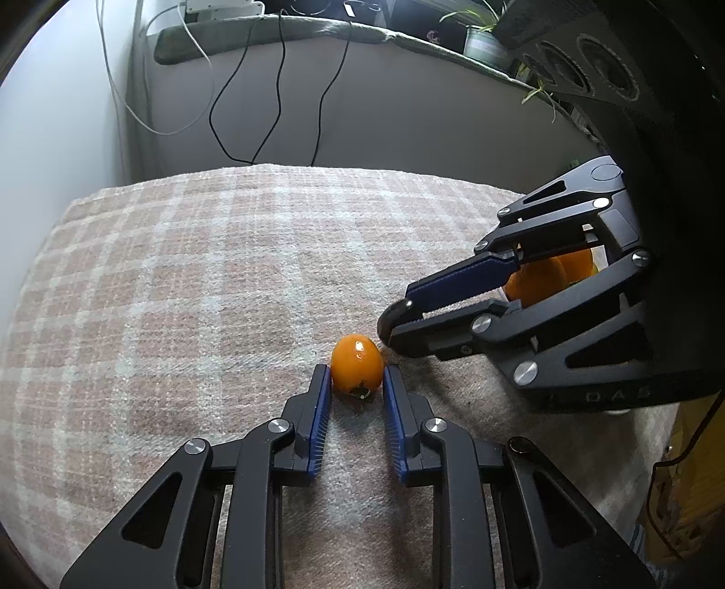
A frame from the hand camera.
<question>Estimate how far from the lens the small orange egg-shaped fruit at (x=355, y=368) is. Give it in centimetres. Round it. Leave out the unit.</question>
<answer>11</answer>
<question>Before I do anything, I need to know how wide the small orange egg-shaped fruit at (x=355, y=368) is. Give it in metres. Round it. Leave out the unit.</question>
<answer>0.02</answer>
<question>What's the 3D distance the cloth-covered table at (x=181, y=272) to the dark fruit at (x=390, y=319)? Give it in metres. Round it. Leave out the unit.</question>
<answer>0.13</answer>
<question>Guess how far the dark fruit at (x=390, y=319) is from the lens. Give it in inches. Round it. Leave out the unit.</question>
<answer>5</answer>
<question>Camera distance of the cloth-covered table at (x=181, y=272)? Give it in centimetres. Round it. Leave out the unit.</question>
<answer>15</answer>
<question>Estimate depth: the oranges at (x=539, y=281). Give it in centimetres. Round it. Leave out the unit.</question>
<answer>12</answer>
